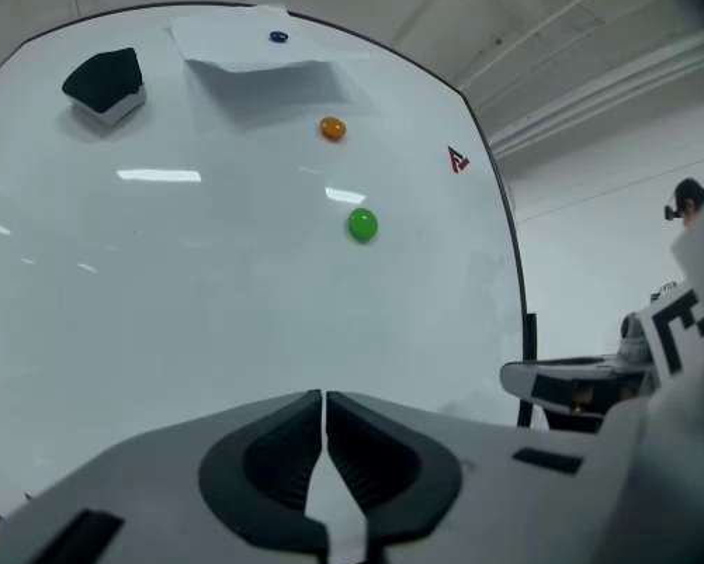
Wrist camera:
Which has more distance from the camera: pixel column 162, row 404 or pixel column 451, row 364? Pixel column 451, row 364
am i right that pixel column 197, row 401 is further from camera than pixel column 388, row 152 No
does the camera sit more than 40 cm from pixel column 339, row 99 No
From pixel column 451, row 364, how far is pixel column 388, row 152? 26.8 cm
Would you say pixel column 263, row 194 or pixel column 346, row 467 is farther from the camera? Pixel column 263, row 194
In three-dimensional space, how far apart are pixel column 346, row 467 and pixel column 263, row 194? 19.9 cm
